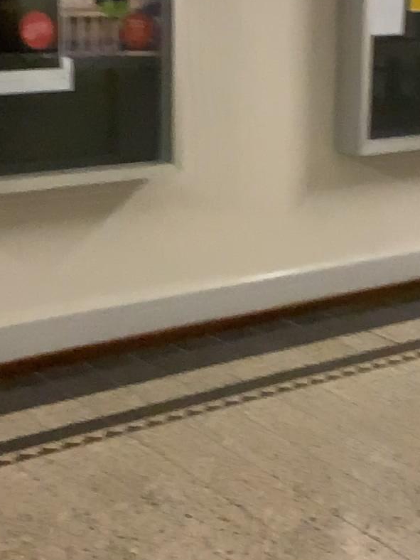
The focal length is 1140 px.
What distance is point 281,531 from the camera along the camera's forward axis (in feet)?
10.5

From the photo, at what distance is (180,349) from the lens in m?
4.64

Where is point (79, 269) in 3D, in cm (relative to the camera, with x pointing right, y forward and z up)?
(-51, 452, 4)

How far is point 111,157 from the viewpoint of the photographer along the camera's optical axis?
14.4ft

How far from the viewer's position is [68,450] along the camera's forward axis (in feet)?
12.2

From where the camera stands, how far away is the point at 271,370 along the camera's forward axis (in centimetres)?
441

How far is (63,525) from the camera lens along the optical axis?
10.6 feet

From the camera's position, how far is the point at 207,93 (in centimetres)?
467

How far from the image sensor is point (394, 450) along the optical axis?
372cm

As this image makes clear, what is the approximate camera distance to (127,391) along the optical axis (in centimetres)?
420
